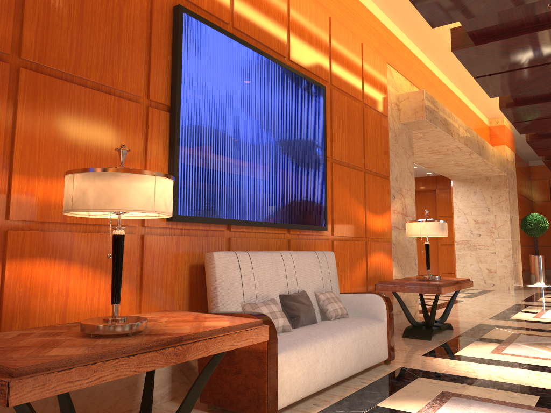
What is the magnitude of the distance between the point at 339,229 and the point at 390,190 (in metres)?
1.66

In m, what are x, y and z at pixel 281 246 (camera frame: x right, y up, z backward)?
(0.05, -0.50, -4.07)

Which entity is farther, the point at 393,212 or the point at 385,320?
the point at 393,212

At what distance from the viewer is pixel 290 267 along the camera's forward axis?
365 cm

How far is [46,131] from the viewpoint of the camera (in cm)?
243

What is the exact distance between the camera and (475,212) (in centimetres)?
1187

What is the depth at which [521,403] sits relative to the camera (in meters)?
2.98

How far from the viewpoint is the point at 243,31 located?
12.6 feet

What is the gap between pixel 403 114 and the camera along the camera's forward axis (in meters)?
6.76

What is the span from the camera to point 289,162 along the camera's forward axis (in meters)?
4.17

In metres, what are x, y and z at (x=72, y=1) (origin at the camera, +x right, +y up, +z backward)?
(-1.11, 1.02, -2.60)

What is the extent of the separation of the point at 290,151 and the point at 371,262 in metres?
2.03

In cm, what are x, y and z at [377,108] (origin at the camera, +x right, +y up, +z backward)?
(129, 99, -601)

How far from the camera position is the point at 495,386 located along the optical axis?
3355 mm

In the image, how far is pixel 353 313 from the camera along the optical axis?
13.6ft

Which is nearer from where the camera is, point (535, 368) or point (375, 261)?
point (535, 368)

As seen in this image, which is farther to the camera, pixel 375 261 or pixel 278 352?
pixel 375 261

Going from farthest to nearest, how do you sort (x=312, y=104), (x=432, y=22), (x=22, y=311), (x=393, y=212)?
(x=393, y=212) → (x=432, y=22) → (x=312, y=104) → (x=22, y=311)

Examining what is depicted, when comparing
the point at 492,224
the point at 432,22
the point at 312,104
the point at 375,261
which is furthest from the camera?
the point at 492,224

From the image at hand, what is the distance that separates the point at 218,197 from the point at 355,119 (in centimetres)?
261

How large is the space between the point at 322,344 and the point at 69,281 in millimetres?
1593

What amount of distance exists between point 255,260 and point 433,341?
265cm

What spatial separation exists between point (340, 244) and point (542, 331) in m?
2.78
